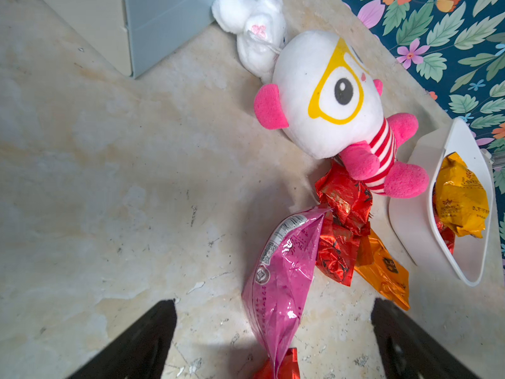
> Work out how far the stacked red foil tea bags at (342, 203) is from the camera's viewpoint.
23.4 cm.
> My fingers vs the stacked red foil tea bags: how far apart, left to right?
Right by 7.1 cm.
> I'd like the distance from the camera to the orange foil tea bag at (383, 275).
26.6 cm.
> Does the orange foil tea bag appear on the right-hand side relative to the gripper? Return a boolean.
True
